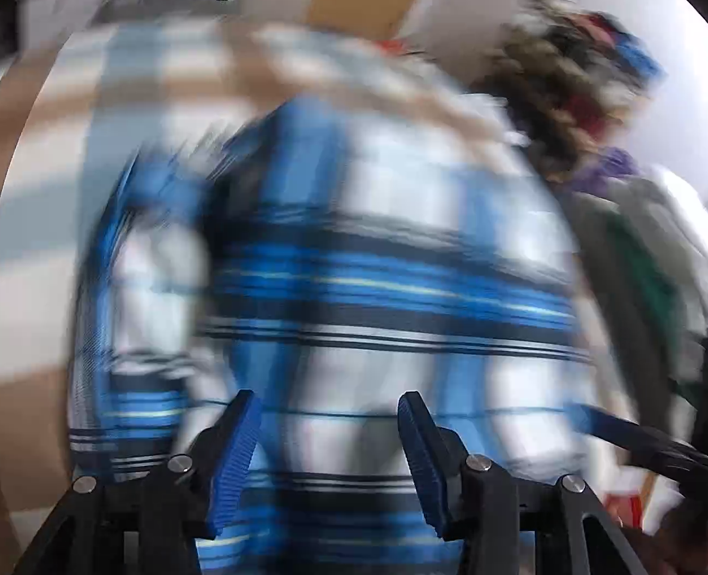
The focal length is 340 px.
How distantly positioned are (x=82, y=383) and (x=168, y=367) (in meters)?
0.039

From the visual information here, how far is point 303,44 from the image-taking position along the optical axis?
353 mm

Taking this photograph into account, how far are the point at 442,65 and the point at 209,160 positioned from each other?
1965mm

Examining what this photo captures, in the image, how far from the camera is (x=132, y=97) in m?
0.189

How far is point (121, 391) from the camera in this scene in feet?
0.329

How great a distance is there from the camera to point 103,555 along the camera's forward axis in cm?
3.9

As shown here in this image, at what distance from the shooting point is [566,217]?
0.408m

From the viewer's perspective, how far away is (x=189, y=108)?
208 mm

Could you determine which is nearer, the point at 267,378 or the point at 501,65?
the point at 267,378

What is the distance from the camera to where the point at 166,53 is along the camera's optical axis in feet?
0.770

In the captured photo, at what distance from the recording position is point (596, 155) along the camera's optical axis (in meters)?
1.007

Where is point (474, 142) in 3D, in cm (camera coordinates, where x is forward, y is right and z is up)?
(40.9, 16.6, 19.9)

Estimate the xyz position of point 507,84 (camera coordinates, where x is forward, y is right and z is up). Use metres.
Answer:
(1.188, 0.692, 0.913)

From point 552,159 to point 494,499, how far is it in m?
1.475

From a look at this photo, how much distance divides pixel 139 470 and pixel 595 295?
1.688ft

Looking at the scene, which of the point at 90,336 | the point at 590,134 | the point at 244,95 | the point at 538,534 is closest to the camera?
the point at 538,534

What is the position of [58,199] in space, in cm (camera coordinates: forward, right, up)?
(13.1, -16.6, 5.6)

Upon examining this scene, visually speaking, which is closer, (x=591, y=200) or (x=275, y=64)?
(x=275, y=64)

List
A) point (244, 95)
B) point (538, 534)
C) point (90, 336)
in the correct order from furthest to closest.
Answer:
point (244, 95) > point (90, 336) > point (538, 534)

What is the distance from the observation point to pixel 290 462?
0.116 m

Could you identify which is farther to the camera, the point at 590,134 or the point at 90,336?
the point at 590,134
